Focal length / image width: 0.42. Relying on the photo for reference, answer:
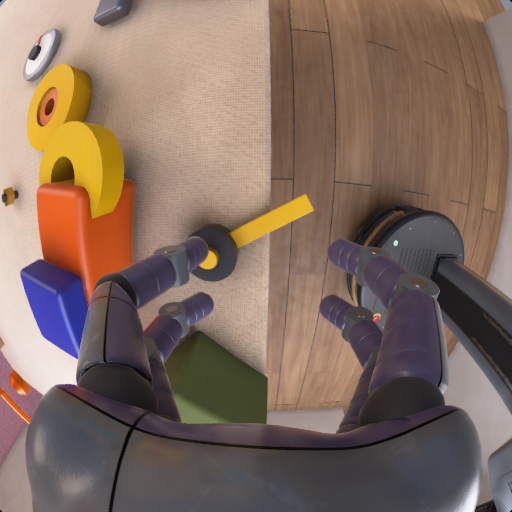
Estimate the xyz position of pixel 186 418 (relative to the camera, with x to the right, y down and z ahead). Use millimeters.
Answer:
(-79, 186, 191)

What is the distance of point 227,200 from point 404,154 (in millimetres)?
1006

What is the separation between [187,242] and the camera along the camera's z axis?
5.17 inches

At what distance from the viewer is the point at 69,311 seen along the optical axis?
0.435 feet

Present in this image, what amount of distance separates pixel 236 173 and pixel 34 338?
747 millimetres

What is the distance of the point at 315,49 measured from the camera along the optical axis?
0.625m

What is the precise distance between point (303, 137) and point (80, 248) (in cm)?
88.6

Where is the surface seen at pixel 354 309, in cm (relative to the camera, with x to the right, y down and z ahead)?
(6.7, 3.7, 13.5)

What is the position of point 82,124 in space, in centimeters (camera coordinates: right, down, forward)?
(-14.3, -10.9, 11.5)

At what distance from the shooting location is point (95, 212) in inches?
5.67

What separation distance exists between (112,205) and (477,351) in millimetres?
962

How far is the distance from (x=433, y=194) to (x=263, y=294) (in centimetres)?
112.7

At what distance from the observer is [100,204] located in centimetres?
14.4

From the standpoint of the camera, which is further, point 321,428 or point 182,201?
point 321,428

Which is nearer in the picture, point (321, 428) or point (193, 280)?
point (193, 280)

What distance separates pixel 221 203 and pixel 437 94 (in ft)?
4.305

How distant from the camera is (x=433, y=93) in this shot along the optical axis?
0.615m

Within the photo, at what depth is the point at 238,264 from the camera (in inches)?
9.26

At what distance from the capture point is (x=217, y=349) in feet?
0.878

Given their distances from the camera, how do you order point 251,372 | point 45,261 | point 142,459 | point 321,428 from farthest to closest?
1. point 321,428
2. point 251,372
3. point 45,261
4. point 142,459

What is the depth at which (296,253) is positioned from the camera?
99.0cm

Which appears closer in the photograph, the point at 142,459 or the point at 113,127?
the point at 142,459

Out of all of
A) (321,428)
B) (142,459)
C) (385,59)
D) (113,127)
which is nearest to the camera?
(142,459)
